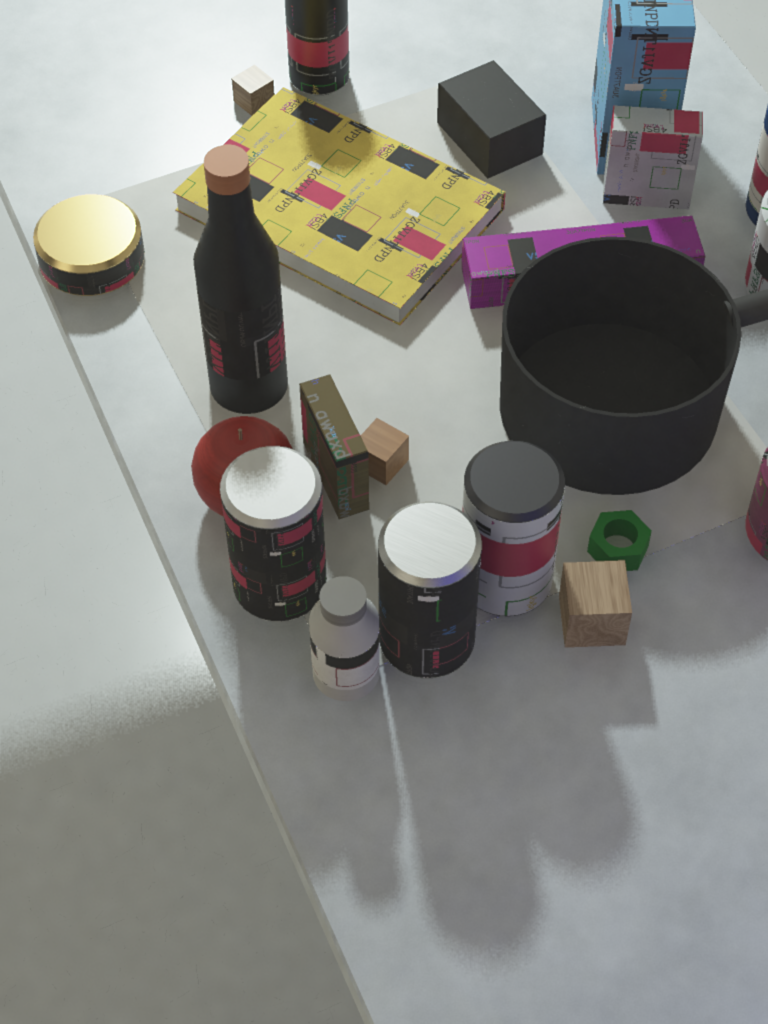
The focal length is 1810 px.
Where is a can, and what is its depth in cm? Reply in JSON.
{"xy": [89, 245], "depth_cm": 141.6}
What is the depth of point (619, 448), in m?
1.270
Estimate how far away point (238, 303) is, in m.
1.261
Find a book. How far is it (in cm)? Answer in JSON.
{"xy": [353, 204], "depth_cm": 146.0}
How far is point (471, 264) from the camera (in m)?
1.401
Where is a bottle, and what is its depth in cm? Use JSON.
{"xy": [344, 640], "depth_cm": 116.2}
